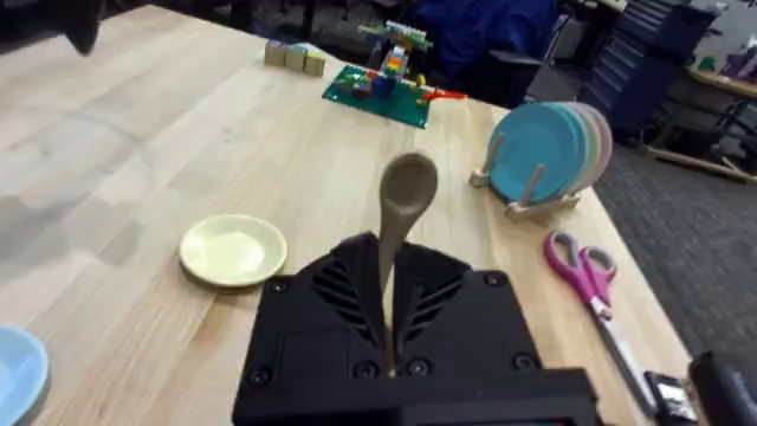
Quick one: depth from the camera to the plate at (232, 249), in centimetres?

34.7 centimetres or so.

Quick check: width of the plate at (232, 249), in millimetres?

Maybe 78 millimetres.

